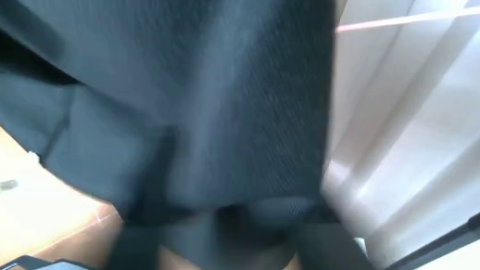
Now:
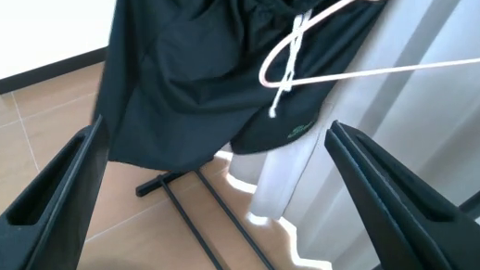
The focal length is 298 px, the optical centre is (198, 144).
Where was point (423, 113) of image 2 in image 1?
out of view
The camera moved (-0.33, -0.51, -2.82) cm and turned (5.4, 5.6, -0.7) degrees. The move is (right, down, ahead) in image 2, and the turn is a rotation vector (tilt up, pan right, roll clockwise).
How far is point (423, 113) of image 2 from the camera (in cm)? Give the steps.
In image 1: out of view, so can't triangulate
Estimated depth ≈ 56.8 cm
